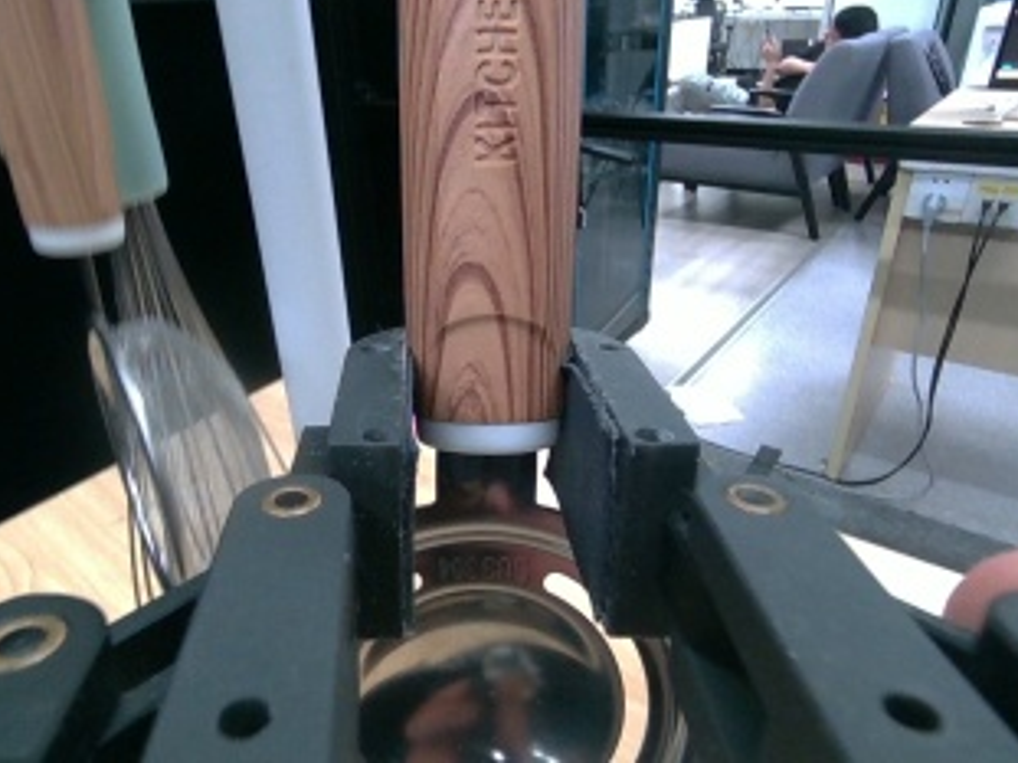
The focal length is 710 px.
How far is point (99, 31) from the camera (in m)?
0.136
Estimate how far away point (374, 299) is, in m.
1.580
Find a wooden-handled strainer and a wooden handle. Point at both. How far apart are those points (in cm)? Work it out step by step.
Wooden-handled strainer: at (37, 109), depth ≈ 12.4 cm
Wooden handle: at (489, 191), depth ≈ 9.1 cm
Gap in the image plane ≈ 8.1 cm
Depth gap = 12.4 − 9.1 = 3.3 cm
Total distance = √(gap in the image plane² + depth gap²) = √(8.1² + 3.3²) = 8.7 cm
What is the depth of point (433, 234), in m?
0.094
